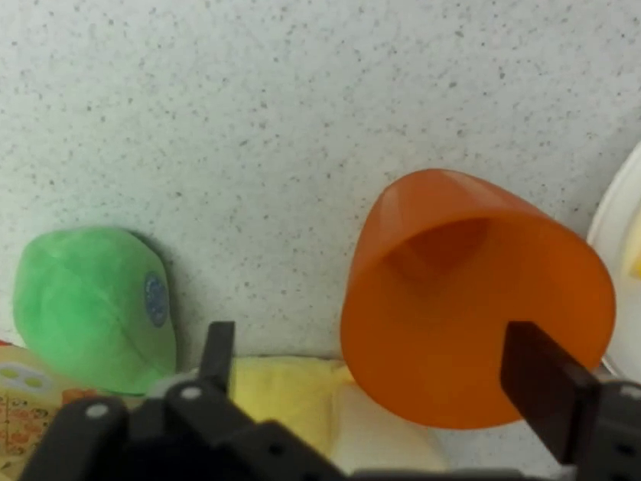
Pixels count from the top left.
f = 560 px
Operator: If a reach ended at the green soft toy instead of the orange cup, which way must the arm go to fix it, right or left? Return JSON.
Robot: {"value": "right"}
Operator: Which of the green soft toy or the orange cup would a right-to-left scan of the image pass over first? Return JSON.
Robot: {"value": "the orange cup"}
